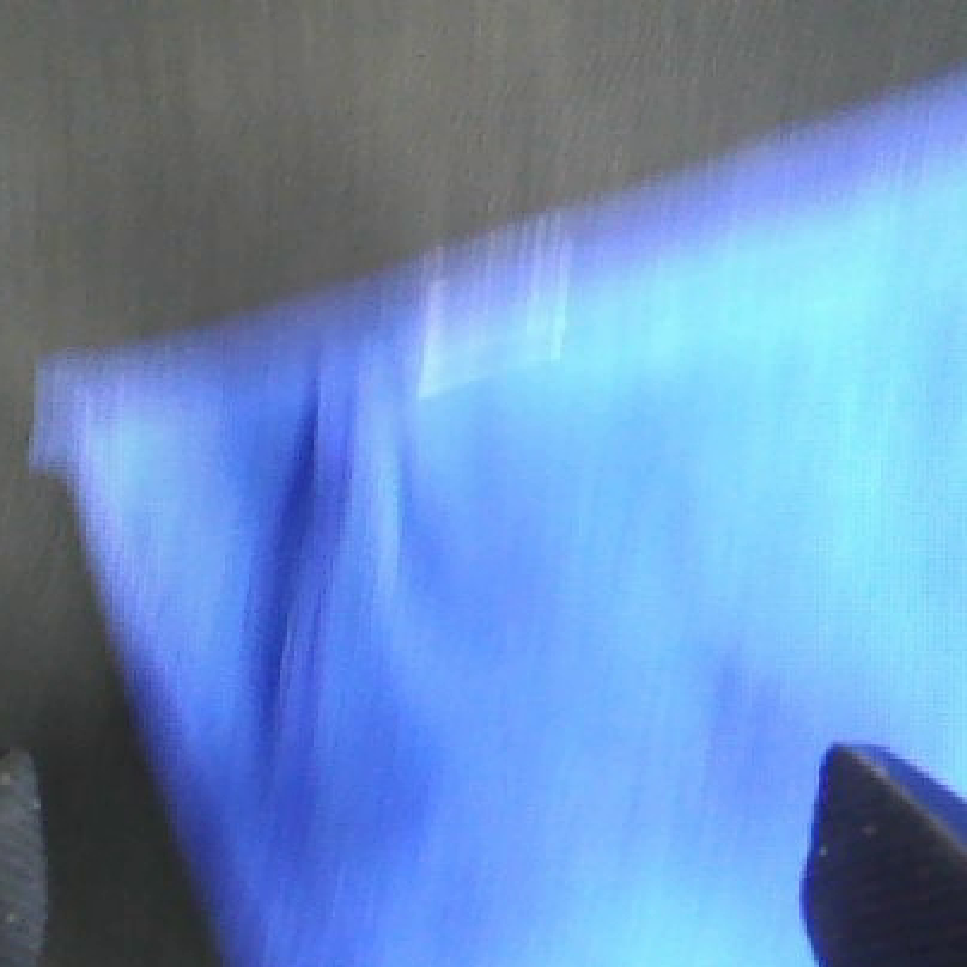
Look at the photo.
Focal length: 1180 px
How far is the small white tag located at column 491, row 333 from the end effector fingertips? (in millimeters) 93 millimeters, roughly.
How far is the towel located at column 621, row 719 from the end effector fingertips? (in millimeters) 67 millimeters, roughly.
